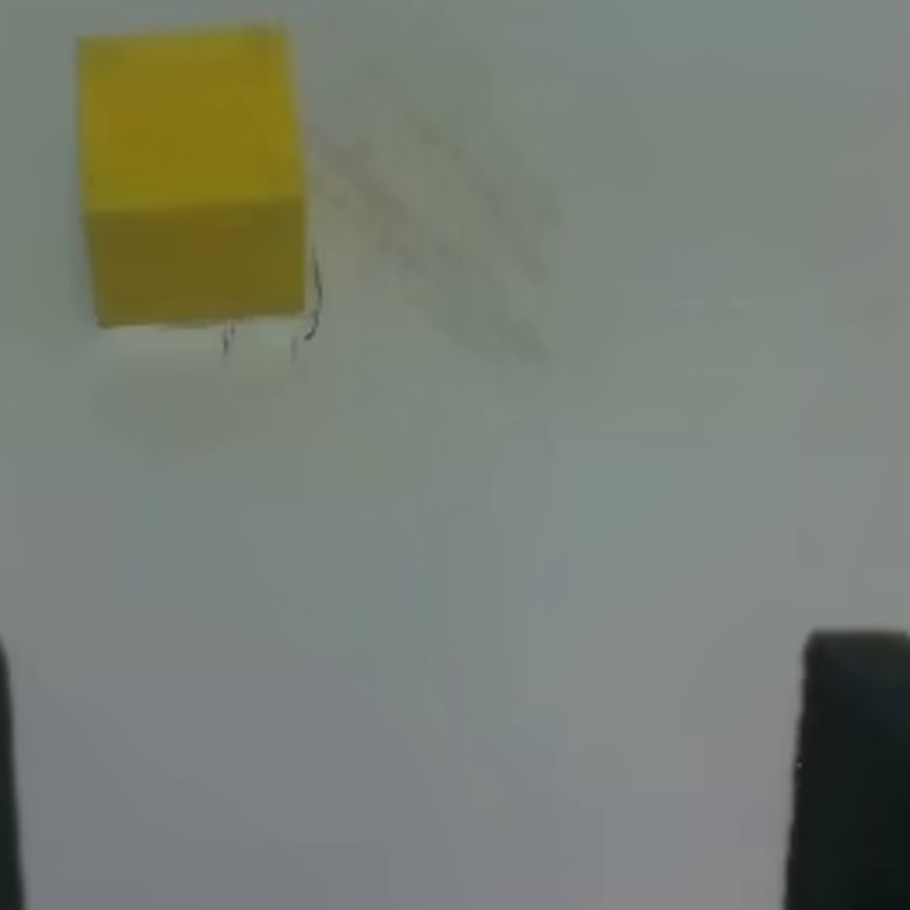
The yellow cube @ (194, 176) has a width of 3.9 centimeters.
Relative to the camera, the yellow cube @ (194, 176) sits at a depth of 37.6 centimeters.
